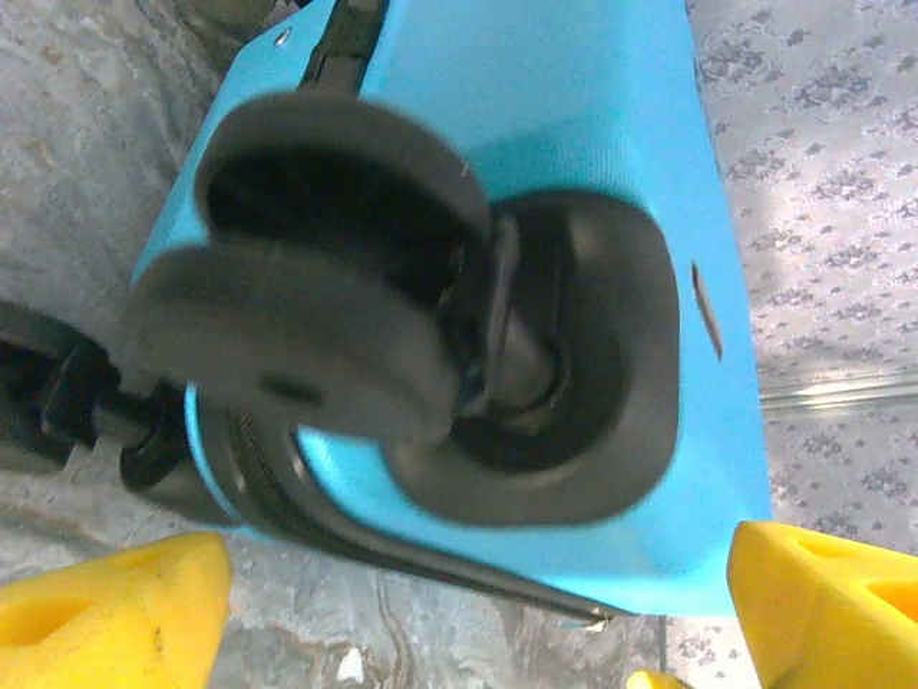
<question>Tell me the horizontal and vertical moves to align the end effector with the wheel at pixel (310, 272). Round it.</question>
<answer>Go 3 centimetres left and 4 centimetres up.</answer>
<question>Let me know the depth of the wheel at pixel (310, 272). Round it.</question>
<answer>9 centimetres.</answer>
